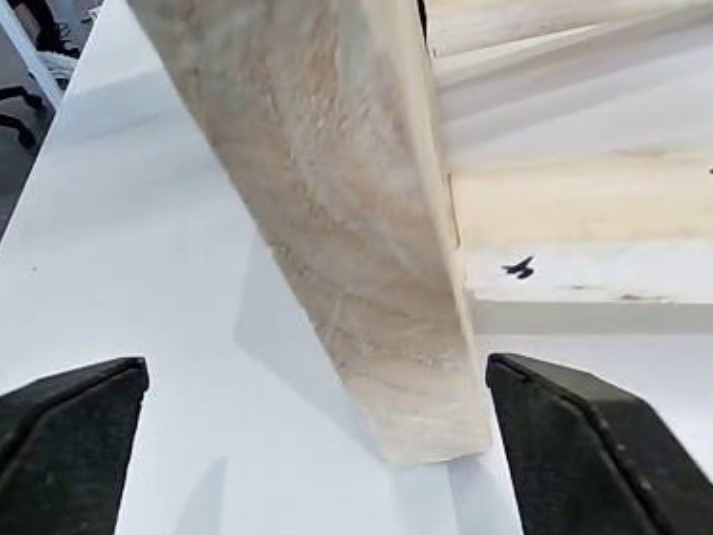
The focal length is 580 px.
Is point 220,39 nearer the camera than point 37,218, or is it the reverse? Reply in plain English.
Point 220,39 is closest.
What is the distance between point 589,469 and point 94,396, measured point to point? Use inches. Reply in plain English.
About 2.6 inches, straight-line.
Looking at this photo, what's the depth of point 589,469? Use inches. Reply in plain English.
2.7 inches.
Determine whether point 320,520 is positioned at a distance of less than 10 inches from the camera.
Yes
